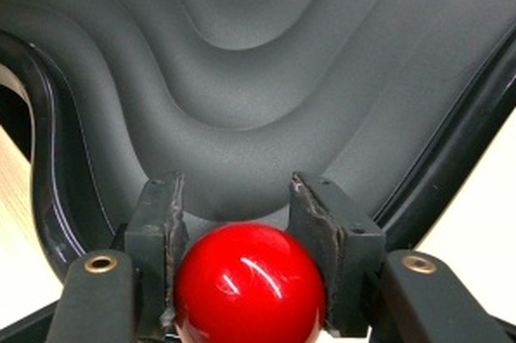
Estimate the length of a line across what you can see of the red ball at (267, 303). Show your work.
Physical size ~ 3.1 cm
Edge pixels: (175, 303), (324, 303)
Size in the image = 324 - 175 = 149 px
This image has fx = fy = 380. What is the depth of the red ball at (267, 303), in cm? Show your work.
Distance = focal length * physical size / size in the image = 380 * 3.1 / 149 = 7.9 cm
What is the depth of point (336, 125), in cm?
15.0
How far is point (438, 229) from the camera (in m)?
0.24
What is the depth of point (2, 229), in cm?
23.2
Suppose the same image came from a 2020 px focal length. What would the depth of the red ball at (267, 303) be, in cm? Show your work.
Distance = focal length * physical size / size in the image = 2020 * 3.1 / 149 = 42.0 cm
